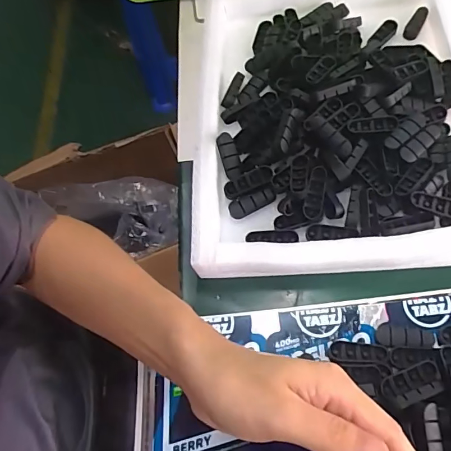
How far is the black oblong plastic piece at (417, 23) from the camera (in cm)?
47.2
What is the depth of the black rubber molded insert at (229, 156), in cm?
39.5
